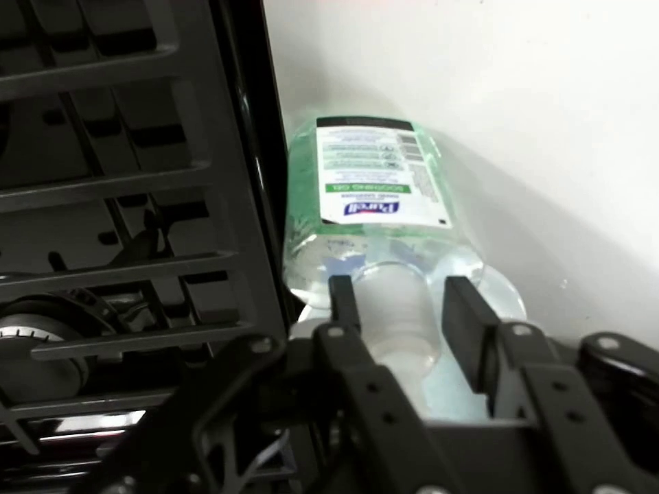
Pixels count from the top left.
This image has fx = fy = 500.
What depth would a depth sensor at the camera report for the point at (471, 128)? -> around 25.8 centimetres
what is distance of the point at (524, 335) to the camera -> around 12.7 centimetres
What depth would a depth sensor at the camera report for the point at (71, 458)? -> around 36.6 centimetres
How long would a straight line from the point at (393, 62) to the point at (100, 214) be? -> around 17.2 centimetres
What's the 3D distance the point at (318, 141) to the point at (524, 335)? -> around 12.3 centimetres
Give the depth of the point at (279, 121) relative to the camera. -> around 25.2 centimetres
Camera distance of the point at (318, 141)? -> around 21.6 centimetres
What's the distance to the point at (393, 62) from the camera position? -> around 23.8 centimetres
